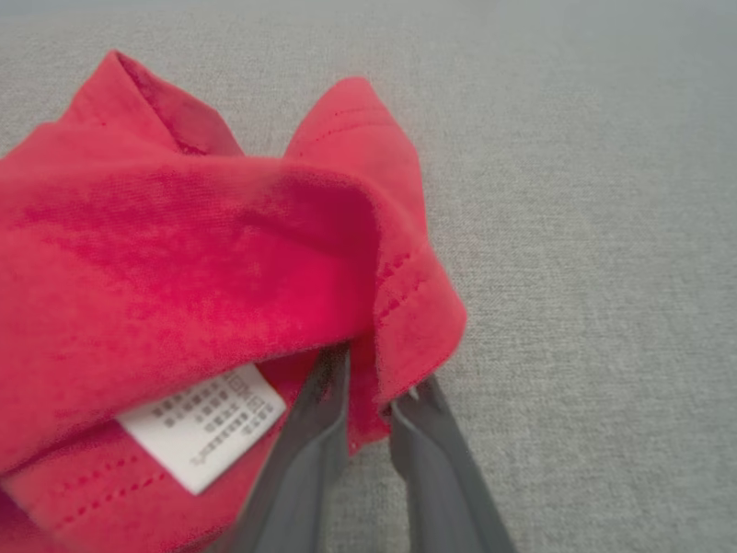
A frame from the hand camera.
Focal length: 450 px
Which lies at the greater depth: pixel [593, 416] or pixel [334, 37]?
Pixel [334, 37].
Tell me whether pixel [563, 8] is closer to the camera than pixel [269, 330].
No.
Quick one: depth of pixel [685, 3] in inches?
12.2 in.
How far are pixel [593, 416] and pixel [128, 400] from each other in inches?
4.5 in.
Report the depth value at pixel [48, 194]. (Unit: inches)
3.2 in.
